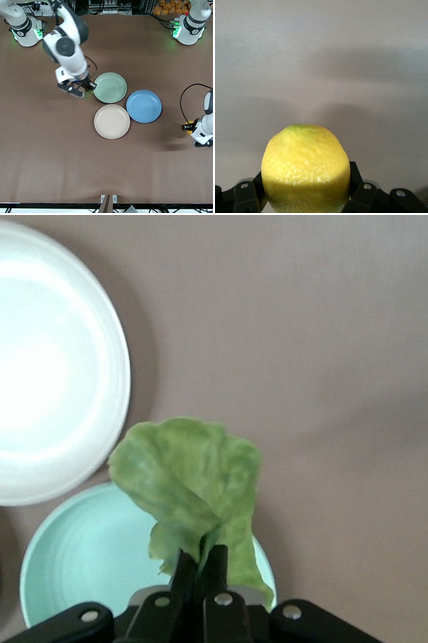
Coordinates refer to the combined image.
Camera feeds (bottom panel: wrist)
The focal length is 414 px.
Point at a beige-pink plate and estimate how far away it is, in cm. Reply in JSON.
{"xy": [5, 361], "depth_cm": 30.6}
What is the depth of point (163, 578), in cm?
32.0
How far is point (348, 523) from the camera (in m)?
0.31
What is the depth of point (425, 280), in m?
0.28
